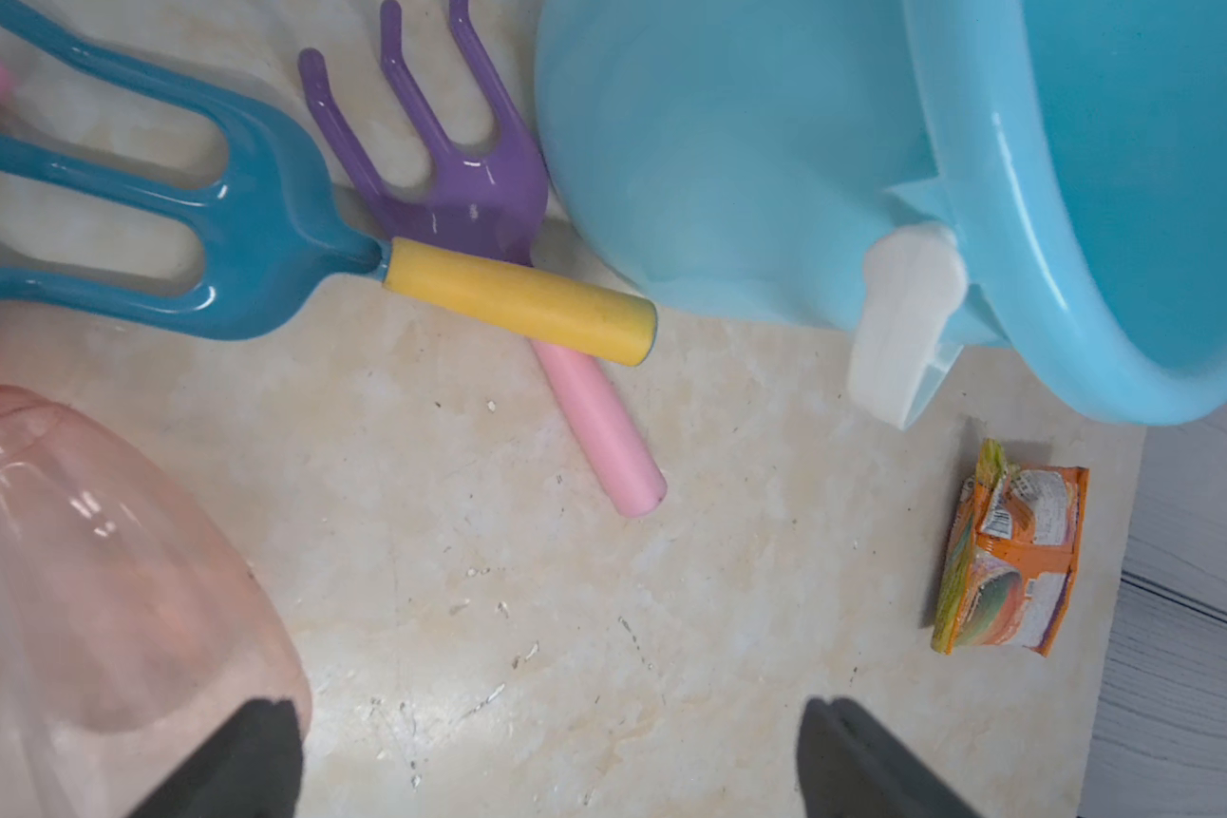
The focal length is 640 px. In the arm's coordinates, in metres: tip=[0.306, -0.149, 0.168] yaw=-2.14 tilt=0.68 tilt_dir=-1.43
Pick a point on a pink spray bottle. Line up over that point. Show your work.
Pink spray bottle: pixel (44, 636)
Where the gripper would land: (307, 486)
Gap right in the image ≈ -0.067 m
Gap up in the image ≈ -0.006 m
Image right, in the arm's axes = (cos(yaw), sin(yaw)) = (cos(-2.14), sin(-2.14)) = (-0.539, -0.842)
Image up, in the arm's axes = (-sin(yaw), cos(yaw)) = (0.842, -0.539)
Move = gap right · image right + gap up · image up = -0.067 · (-0.539, -0.842) + (-0.006) · (0.842, -0.539) = (0.031, 0.060) m
Target = tip + move = (0.306, -0.149) + (0.031, 0.060) = (0.337, -0.089) m
Distance to move = √(0.031² + 0.060²) = 0.068 m
Lined up already (within 0.02 m)? 0.068 ≥ 0.02, so no
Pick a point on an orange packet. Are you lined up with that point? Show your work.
Orange packet: pixel (1012, 548)
Where the gripper would land: (307, 486)
Gap right in the image ≈ 0.423 m
Gap up in the image ≈ -0.083 m
Image right, in the arm's axes = (cos(yaw), sin(yaw)) = (cos(-2.14), sin(-2.14)) = (-0.539, -0.842)
Image up, in the arm's axes = (-sin(yaw), cos(yaw)) = (0.842, -0.539)
Move = gap right · image right + gap up · image up = 0.423 · (-0.539, -0.842) + (-0.083) · (0.842, -0.539) = (-0.298, -0.311) m
Target = tip + move = (0.306, -0.149) + (-0.298, -0.311) = (0.008, -0.460) m
Distance to move = √((-0.298)² + (-0.311)²) = 0.431 m
Lined up (within 0.02 m)? 0.431 ≥ 0.02, so no
